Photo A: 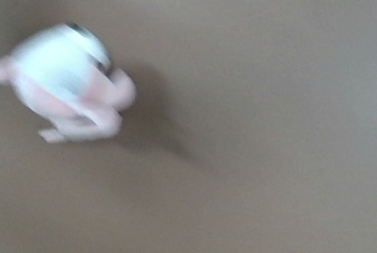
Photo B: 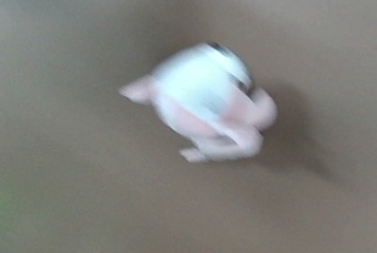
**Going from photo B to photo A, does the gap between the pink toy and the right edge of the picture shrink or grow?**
Grow

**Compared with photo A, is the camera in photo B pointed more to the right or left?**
Left

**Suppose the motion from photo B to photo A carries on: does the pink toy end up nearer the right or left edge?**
Left

